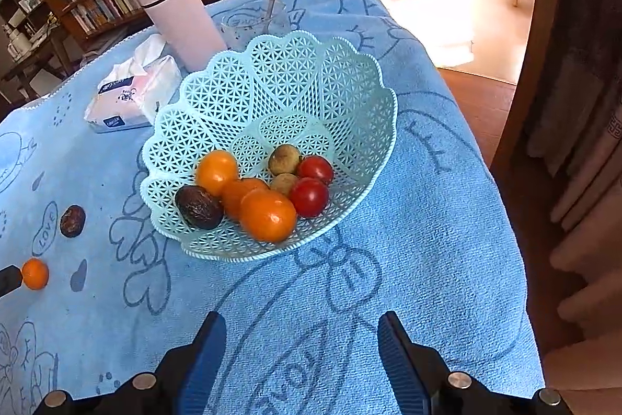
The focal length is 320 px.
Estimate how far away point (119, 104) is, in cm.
32.7
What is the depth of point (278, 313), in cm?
22.8
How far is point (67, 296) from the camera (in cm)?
29.0
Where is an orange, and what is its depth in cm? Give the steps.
Location: (269, 217)
Edge pixels: (240, 214), (296, 217)
Apparent size = √((296 - 240)² + (217 - 214)²) = 56 px
Physical size ≈ 3.8 cm
Depth = focal length × physical size / apparent size = 320 × 3.8 / 56 = 21.7 cm
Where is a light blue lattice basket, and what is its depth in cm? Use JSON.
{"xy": [295, 89], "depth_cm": 28.7}
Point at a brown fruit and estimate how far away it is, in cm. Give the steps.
Location: (283, 160)
Edge pixels: (276, 175), (292, 145)
Apparent size = √((292 - 276)² + (175 - 145)²) = 34 px
Physical size ≈ 2.7 cm
Depth = focal length × physical size / apparent size = 320 × 2.7 / 34 = 25.4 cm
